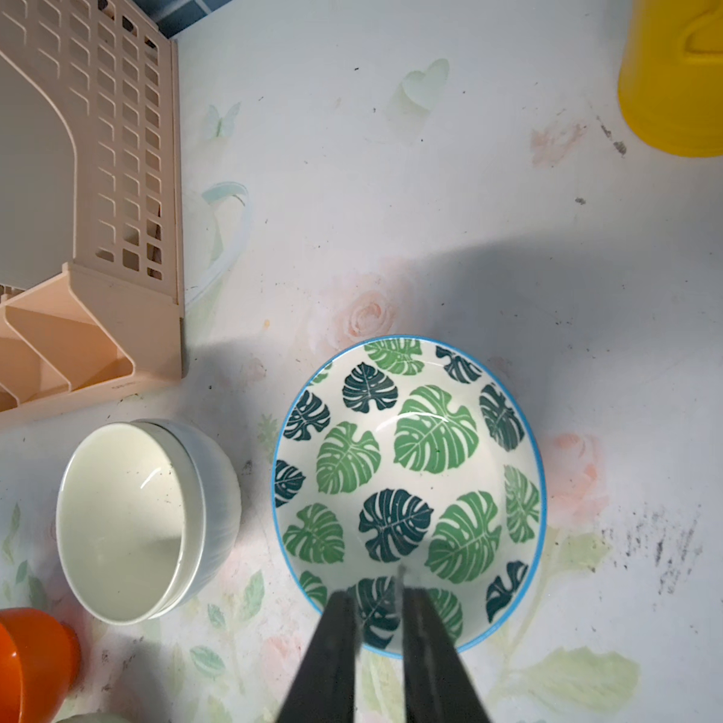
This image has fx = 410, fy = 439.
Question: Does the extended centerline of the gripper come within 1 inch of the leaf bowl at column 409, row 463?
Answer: no

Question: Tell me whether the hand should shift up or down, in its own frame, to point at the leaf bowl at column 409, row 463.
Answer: down

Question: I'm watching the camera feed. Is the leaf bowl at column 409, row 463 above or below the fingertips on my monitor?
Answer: above

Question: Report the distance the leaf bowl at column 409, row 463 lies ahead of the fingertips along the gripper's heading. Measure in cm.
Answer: 11.7 centimeters

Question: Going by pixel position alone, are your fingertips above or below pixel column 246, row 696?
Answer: above

